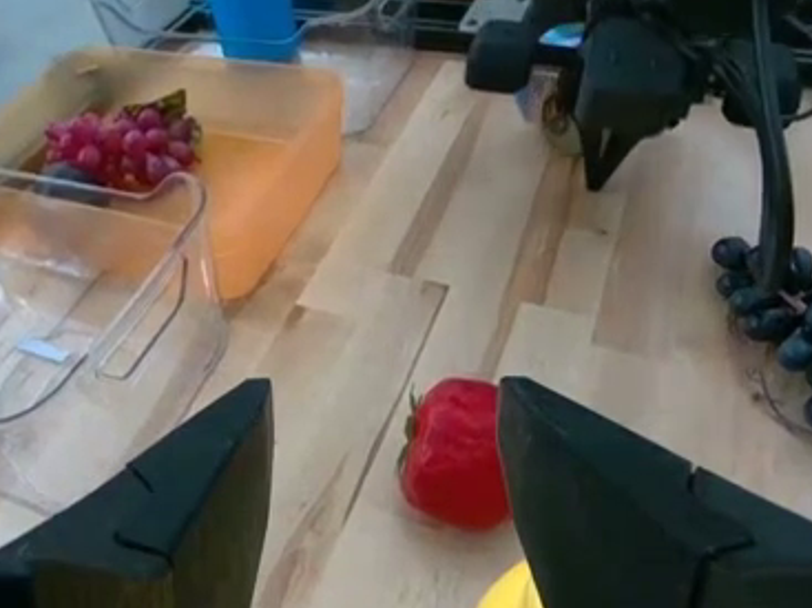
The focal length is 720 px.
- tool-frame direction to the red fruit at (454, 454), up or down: down
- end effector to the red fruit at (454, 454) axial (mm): 165
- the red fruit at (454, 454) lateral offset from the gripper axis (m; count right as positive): 0.045
